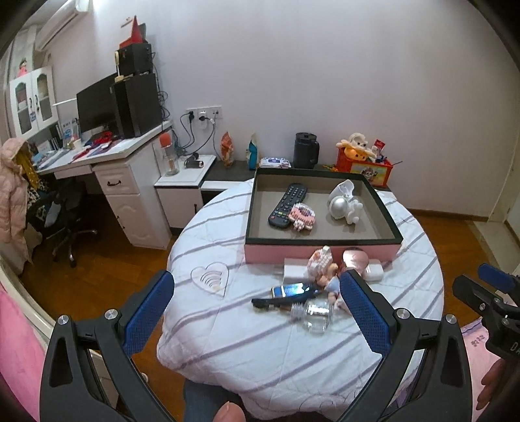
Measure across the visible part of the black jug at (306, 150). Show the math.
Real span: about 15.4 cm
Edges: (293, 149), (319, 152)
Span in pixels = sqrt((319 - 293)^2 + (152 - 149)^2) = 26 px
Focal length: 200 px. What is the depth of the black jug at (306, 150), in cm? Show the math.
Depth = focal length * real span / span in pixels = 200 * 15.4 / 26 = 118.5 cm
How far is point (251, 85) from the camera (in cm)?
103.6
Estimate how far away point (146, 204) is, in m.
1.037
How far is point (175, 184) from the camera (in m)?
1.077
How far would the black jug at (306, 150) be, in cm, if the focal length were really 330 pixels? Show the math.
Depth = focal length * real span / span in pixels = 330 * 15.4 / 26 = 195.5 cm
